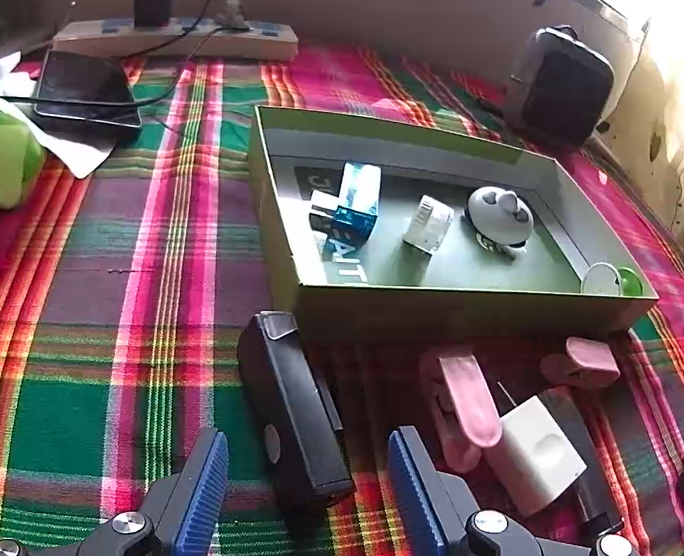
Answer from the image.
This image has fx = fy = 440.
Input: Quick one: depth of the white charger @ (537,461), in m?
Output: 0.141 m
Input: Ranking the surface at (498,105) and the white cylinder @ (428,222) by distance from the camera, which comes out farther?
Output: the surface at (498,105)
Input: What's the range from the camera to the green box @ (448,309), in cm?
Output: 17.4 cm
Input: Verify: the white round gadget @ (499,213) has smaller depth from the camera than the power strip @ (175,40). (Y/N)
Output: Y
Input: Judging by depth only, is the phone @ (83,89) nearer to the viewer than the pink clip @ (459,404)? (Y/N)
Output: N
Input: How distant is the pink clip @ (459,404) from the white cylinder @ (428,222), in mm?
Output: 102 mm
